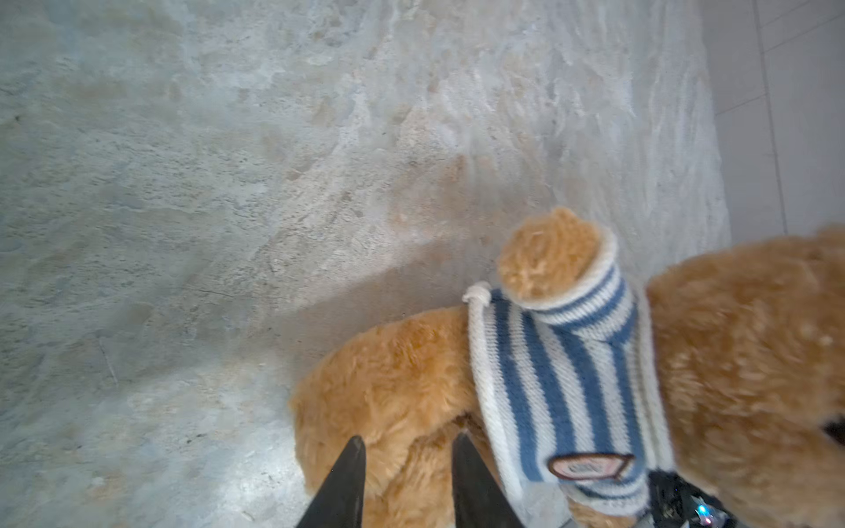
left/right distance from the fingertips to the teddy bear @ (x=597, y=382)
I need it in centimetres. Round it. right by 8
Forward gap along the gripper's pointing direction between gripper tips and the teddy bear @ (x=597, y=382) (centimetres)? Round it. 4
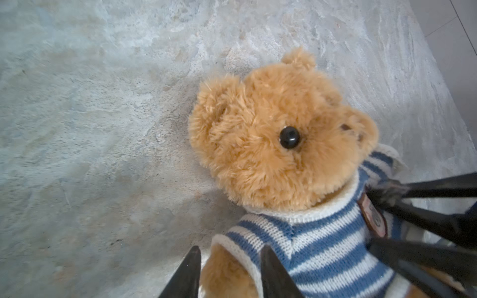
left/right distance from the fingertips to the blue-and-white striped knit sweater @ (x=317, y=238)
I need it in centimetres. Round it. right by 6
Forward gap along the gripper's pointing direction between gripper tips and the blue-and-white striped knit sweater @ (x=317, y=238) (centimetres)? Round it. 2
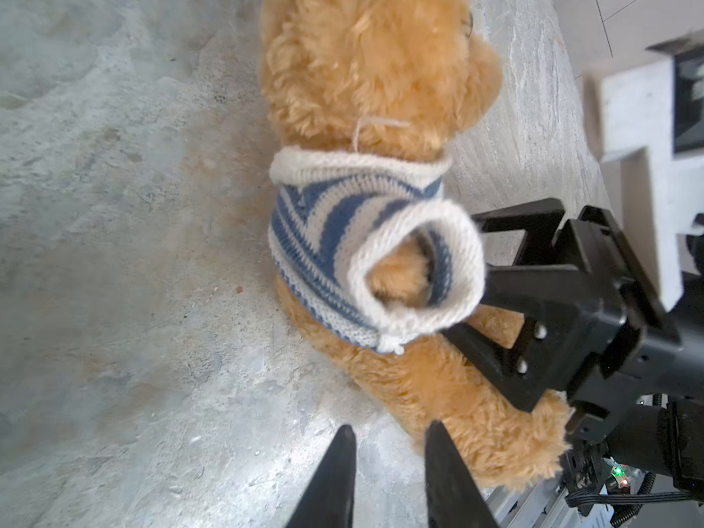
left/right distance from the fingertips to the blue-and-white striped knitted sweater @ (x=354, y=202)
I need it in centimetres. Round it. left by 1
Forward gap along the gripper's pointing direction between gripper tips and the blue-and-white striped knitted sweater @ (x=354, y=202) (centimetres)? Round it. 4
